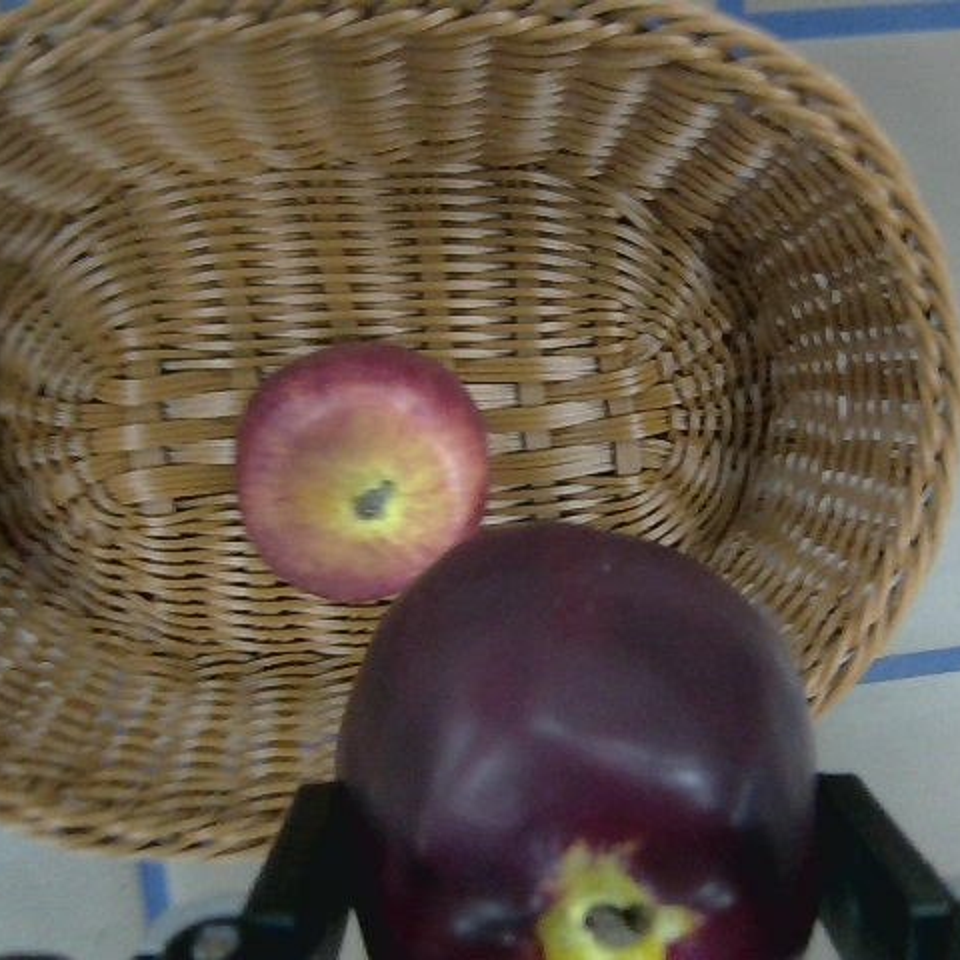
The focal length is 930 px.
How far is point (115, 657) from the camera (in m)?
0.312
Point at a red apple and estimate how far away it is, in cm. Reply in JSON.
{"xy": [363, 449], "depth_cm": 25.1}
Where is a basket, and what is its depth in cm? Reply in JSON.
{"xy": [659, 241], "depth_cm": 32.4}
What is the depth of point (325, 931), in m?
0.131
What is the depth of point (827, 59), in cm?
32.9
